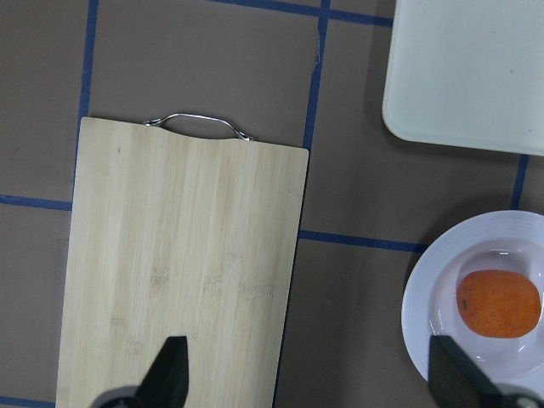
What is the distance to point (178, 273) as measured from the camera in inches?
16.97

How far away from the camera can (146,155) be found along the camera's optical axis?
0.418 metres

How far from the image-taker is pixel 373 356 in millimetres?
460

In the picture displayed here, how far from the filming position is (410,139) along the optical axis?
0.427 m

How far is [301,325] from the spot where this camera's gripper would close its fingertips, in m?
0.304

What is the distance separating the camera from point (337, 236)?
44.3cm

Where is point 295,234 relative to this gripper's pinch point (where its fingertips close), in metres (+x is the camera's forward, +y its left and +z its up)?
(0.271, -0.011, 0.026)

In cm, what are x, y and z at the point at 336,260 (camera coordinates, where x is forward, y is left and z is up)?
(44.7, -7.0, -6.2)

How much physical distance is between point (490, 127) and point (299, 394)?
0.373 m

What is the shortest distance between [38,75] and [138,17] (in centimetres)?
12.4

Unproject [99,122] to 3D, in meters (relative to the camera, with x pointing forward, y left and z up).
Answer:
(0.413, 0.184, 0.087)

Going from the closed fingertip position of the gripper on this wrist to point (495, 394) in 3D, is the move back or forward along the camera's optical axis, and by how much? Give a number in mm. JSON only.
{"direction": "back", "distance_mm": 49}

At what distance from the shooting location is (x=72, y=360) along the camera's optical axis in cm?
43.9

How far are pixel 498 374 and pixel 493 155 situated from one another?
24.9 cm

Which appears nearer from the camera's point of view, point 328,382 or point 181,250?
point 181,250

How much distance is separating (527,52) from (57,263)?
1.859 feet

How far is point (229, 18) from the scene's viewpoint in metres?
0.419

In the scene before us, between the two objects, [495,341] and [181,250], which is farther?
[495,341]

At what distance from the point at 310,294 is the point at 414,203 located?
6.12 inches

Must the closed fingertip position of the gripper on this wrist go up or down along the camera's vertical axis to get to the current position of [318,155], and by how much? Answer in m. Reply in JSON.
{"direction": "up", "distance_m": 0.113}

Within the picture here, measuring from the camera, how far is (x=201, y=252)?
42.9 cm

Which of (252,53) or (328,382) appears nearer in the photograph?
(252,53)

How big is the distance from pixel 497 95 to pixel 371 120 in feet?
0.463

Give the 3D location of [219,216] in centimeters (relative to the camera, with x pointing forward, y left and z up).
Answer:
(42.6, 5.9, -1.2)

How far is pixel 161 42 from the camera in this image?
1.376ft
